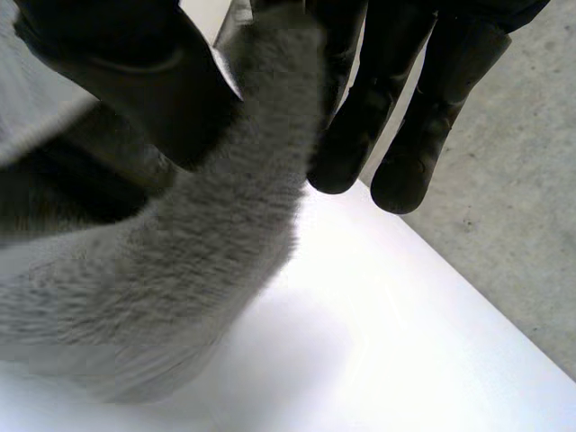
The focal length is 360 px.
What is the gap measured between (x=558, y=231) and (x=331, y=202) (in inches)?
13.84

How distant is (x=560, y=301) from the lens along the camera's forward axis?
1.801 ft

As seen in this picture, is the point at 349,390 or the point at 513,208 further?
the point at 513,208

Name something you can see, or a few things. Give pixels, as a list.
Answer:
- towel (207, 253)

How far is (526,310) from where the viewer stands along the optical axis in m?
0.58

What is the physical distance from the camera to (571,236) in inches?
20.96

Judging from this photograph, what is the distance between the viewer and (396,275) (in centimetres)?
52.0

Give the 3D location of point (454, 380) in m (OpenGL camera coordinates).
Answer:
(0.203, -0.199, -0.418)

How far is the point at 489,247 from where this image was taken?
0.60 meters

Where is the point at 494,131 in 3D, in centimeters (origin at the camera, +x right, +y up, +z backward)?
(34.7, 13.5, -58.3)

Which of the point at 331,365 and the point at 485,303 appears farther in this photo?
the point at 485,303

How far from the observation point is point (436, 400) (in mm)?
382

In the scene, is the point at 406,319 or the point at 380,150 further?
the point at 380,150

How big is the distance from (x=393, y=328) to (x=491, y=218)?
11.98 inches

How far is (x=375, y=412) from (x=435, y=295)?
24.5 cm

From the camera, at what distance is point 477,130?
1.964ft

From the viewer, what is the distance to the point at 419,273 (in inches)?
21.92

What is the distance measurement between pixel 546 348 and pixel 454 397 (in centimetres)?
28.4
